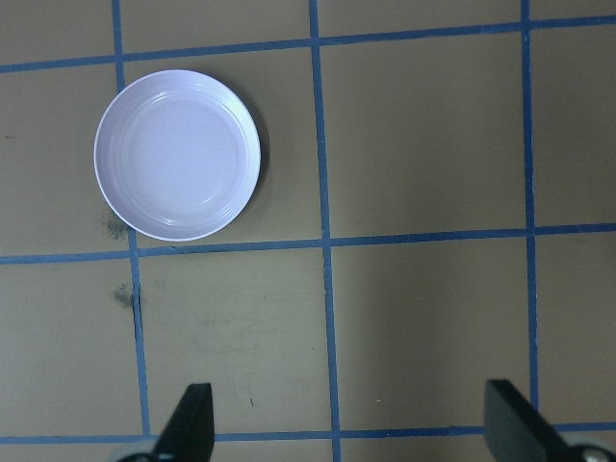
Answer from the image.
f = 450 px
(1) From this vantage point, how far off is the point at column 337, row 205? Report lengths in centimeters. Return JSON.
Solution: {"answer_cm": 53.6}
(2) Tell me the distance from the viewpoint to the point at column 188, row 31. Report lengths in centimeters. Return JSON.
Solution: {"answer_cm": 53.7}
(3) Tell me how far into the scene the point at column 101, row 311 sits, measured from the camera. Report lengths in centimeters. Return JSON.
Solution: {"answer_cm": 56.0}
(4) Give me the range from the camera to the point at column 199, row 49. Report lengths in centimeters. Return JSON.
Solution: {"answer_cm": 53.7}
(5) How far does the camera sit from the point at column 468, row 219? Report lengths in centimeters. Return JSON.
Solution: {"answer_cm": 52.7}
